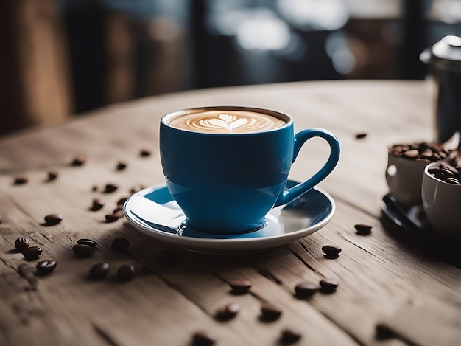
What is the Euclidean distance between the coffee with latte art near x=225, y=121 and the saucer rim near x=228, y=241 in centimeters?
I'd say 10.2 centimetres.
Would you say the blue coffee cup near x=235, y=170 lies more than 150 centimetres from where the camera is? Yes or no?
no
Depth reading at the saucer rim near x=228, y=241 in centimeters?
Its depth is about 60.6 centimetres.
